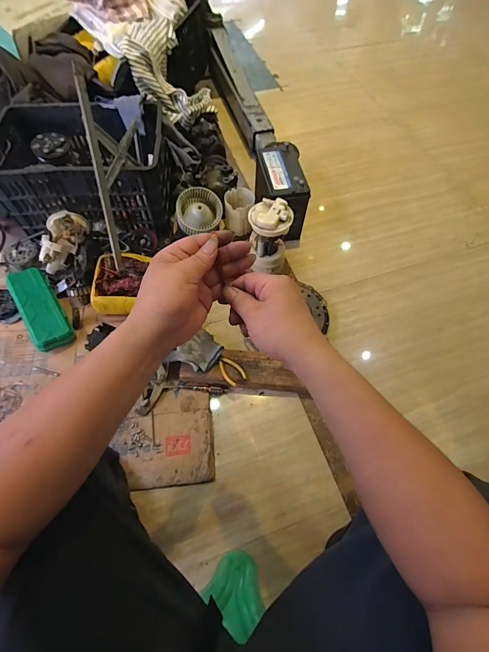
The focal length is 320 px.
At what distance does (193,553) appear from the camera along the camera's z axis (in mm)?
693

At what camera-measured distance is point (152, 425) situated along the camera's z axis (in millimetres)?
811

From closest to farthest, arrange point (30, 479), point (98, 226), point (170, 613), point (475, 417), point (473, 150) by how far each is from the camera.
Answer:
point (30, 479)
point (170, 613)
point (475, 417)
point (98, 226)
point (473, 150)

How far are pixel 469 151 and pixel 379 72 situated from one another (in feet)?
2.517

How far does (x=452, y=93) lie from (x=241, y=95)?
111.4cm

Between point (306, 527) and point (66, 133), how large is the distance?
4.607 ft

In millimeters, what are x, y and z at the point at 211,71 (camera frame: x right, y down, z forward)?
(-157, -1208, 1538)

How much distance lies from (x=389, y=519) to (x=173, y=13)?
157.6 cm

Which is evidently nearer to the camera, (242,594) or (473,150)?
(242,594)

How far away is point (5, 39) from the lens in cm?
109.5

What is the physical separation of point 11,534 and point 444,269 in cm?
125.2

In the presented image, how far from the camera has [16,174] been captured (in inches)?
34.90

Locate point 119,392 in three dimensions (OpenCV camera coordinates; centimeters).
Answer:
(-11.6, 6.2, 30.0)

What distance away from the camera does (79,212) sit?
39.83 inches

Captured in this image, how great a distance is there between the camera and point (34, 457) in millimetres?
270

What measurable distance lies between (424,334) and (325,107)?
123.4 cm

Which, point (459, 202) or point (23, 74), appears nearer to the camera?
point (23, 74)

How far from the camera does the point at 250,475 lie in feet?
2.535

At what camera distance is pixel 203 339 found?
0.848 m

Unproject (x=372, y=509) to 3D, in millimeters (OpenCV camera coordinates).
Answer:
(110, 158, 278)

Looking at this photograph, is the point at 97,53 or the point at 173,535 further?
the point at 97,53

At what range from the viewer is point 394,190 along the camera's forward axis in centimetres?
126.0

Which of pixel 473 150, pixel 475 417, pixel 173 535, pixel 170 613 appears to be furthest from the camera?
pixel 473 150
